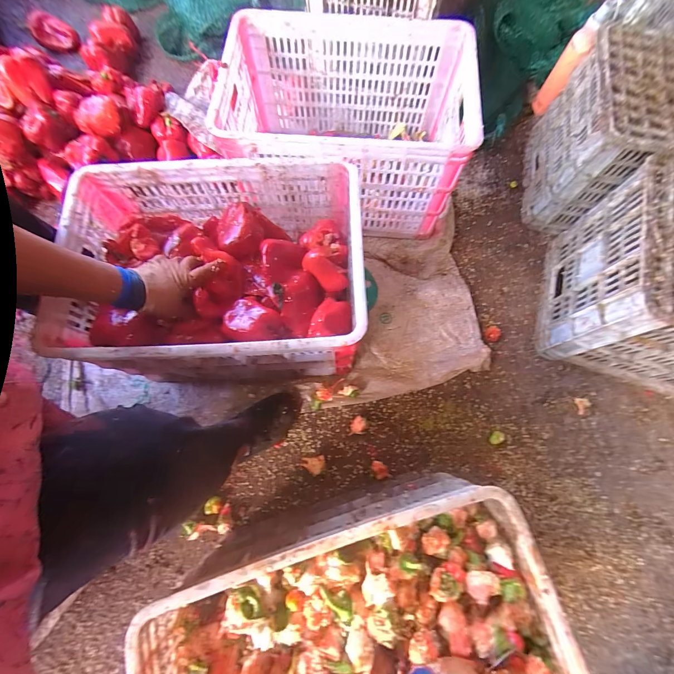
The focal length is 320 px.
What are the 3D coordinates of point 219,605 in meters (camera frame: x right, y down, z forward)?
(-0.170, 0.390, 0.458)

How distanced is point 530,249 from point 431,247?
0.28m

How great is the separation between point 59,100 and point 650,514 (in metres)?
1.67

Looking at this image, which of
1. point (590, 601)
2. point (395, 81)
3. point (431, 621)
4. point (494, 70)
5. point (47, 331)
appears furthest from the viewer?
point (494, 70)

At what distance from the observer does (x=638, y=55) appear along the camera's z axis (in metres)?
0.68

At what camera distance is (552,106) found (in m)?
0.86

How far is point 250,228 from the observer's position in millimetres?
612

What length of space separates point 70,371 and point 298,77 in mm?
895

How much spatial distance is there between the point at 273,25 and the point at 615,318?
0.90 m

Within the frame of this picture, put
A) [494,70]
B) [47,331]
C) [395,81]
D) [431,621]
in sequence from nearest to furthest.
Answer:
[431,621] → [47,331] → [395,81] → [494,70]

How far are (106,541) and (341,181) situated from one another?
1.975 feet

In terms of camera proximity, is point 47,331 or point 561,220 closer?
point 47,331

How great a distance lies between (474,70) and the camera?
0.66 m

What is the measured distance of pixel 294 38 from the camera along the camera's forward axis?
691mm

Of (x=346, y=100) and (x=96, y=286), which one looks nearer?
(x=96, y=286)

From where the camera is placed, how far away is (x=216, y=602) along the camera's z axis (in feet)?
1.51

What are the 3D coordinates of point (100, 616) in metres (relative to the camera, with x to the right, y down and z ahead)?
(-0.462, 0.546, 0.617)

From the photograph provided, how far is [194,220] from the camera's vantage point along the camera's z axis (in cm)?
69.2

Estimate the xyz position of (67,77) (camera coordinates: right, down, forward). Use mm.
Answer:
(-700, -674, 818)

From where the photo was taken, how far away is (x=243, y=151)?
0.60 meters

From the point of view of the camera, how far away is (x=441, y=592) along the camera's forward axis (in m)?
0.42

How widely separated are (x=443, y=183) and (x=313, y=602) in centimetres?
75.7

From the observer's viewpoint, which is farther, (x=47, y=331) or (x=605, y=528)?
(x=605, y=528)
